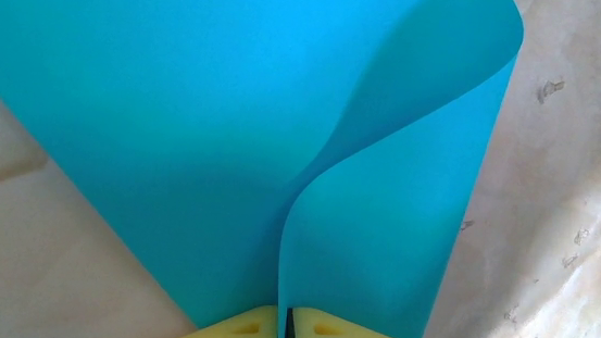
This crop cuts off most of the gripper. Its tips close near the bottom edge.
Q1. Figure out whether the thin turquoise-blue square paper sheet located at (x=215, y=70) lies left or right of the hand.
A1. left

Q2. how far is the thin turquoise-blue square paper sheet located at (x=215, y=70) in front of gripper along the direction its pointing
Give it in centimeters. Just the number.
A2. 0.5

